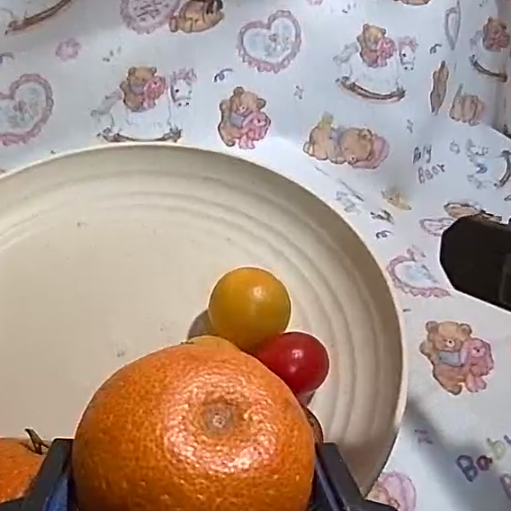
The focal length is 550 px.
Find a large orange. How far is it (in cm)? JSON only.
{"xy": [193, 451], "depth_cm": 9.4}
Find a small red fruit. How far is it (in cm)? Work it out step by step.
Position in the image: (299, 357)
Opposite edges: (274, 336), (322, 382)
Size in the image = √((322 - 274)² + (382 - 336)²) = 66 px
Physical size ≈ 2.2 cm
Depth = focal length · physical size / size in the image = 550 · 2.2 / 66 = 18.3 cm
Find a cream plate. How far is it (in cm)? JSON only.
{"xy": [74, 264], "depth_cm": 22.3}
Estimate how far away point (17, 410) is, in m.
0.184
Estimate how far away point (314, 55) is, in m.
0.264
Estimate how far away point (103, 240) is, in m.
0.231
